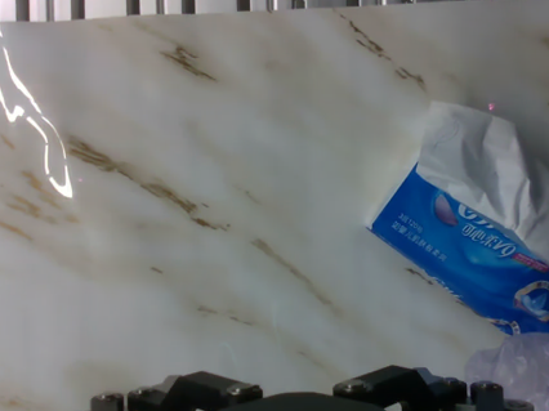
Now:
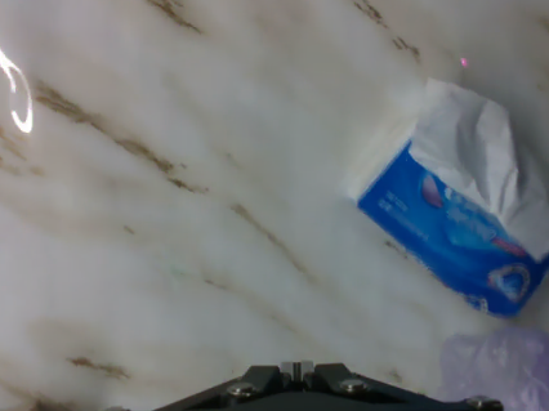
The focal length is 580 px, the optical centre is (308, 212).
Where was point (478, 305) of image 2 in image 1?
[510, 330]
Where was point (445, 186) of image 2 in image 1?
[457, 203]
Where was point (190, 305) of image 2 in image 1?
[217, 342]
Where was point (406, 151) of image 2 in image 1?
[414, 171]
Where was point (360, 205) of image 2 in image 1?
[374, 229]
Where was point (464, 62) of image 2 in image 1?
[469, 85]
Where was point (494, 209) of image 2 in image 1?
[510, 222]
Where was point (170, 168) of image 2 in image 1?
[193, 208]
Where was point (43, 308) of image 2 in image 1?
[78, 350]
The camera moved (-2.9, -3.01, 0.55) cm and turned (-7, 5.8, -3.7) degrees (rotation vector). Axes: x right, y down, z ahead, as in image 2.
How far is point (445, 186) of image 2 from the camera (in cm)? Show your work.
In image 1: (457, 203)
Lens distortion: small
Corrected for the turn = (457, 203) rotated by (7, -5.8, 3.7) degrees = (399, 140)
Shift in x = 399 − 445 = -46 px
Pixels from centre = 399 − 308 = 91 px
Depth = (focal length × move right − pixels from centre × move ahead) ÷ shift = (580 × (-2.9) − 91 × 0.55) ÷ (-46) = (-1682 − 50.05) ÷ (-46) = -1732.05 ÷ (-46) = 37.7 cm
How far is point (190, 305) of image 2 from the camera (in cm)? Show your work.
In image 1: (217, 342)
Lens distortion: small
Corrected for the turn = (217, 342) rotated by (7, -5.8, 3.7) degrees = (152, 263)
Shift in y = 263 − 305 = -42 px
Pixels from centre = 263 − 212 = 51 px
Depth = (focal length × move down − pixels from centre × move ahead) ÷ shift = (580 × (-3.01) − 51 × 0.55) ÷ (-42) = (-1745.8 − 28.05) ÷ (-42) = -1773.85 ÷ (-42) = 42.2 cm
